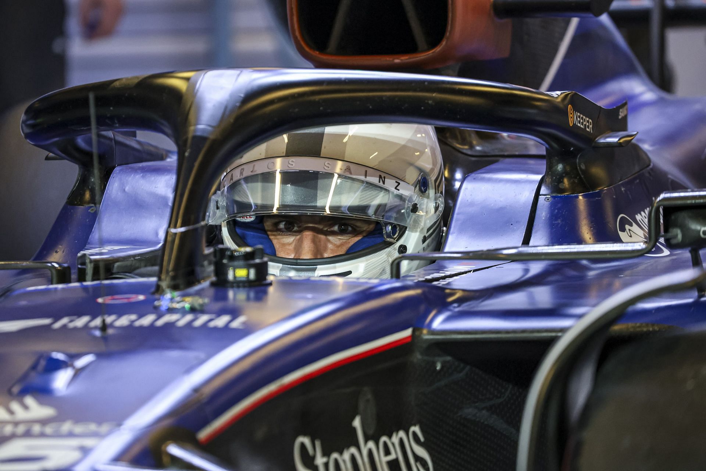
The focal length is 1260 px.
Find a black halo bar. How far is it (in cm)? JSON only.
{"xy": [289, 106], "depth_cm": 136.0}
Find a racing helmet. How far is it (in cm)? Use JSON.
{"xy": [337, 194], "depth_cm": 169.4}
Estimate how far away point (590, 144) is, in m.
1.744
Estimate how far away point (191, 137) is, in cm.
133.0
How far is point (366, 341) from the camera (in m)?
1.202
